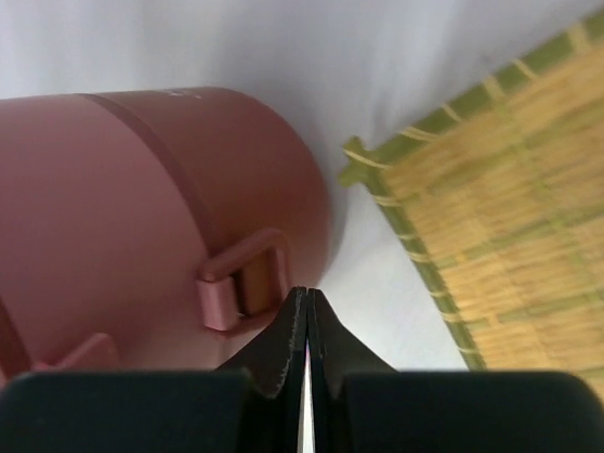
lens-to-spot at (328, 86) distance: 21.0cm.
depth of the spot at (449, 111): 16.7cm.
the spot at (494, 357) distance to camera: 19.7cm.
